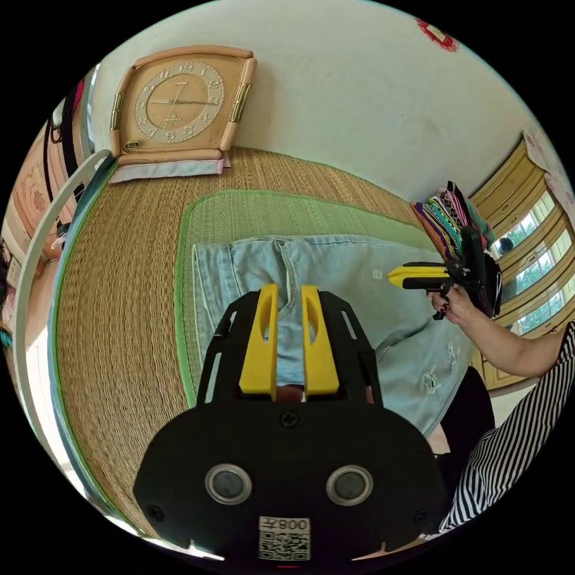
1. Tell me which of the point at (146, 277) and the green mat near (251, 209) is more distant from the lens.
The green mat near (251, 209).
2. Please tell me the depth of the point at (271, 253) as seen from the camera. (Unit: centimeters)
Around 32.3cm.
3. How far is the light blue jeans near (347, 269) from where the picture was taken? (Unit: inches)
Around 16.3in.
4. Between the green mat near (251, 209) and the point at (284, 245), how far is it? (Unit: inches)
Around 6.3in.
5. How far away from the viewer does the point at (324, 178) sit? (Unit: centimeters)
Around 62.9cm.
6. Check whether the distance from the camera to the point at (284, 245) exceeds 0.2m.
Yes.
